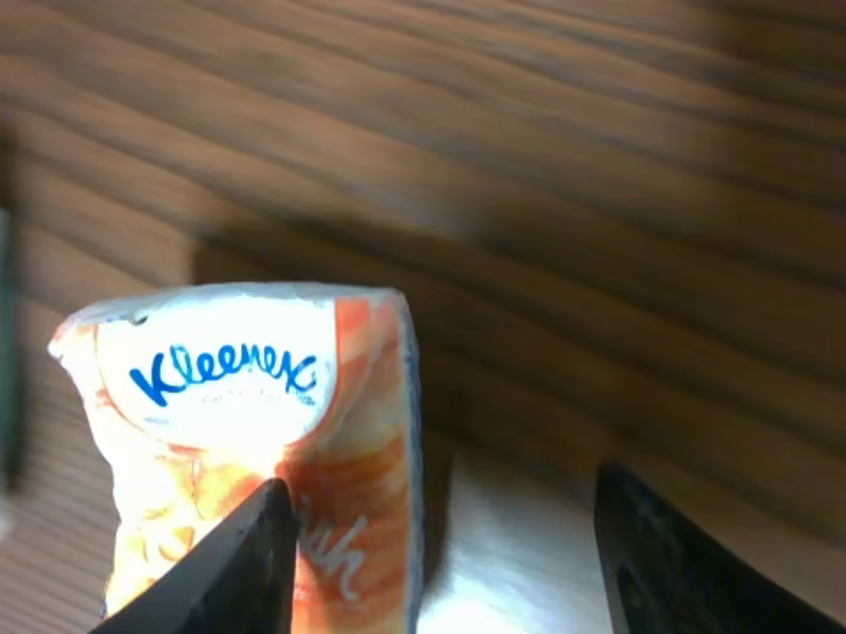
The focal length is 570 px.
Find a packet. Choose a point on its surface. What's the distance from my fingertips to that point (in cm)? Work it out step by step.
Where the fingertips would meet: pixel (430, 524), depth ≈ 9.5 cm
Packet: pixel (247, 379), depth ≈ 8.3 cm
Ahead = object depth - fingertip depth = 8.3 - 9.5 = -1.2 cm
Right of the fingertips ≈ -2.7 cm
Down from the fingertips ≈ -2.5 cm
Straight-line distance = sqrt(ahead^2 + right^2 + down^2) = sqrt((-1.2)^2 + (-2.7)^2 + (-2.5)^2) = 3.9 cm
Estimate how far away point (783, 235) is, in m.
0.094
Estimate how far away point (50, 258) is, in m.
0.125
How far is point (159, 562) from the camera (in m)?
0.090
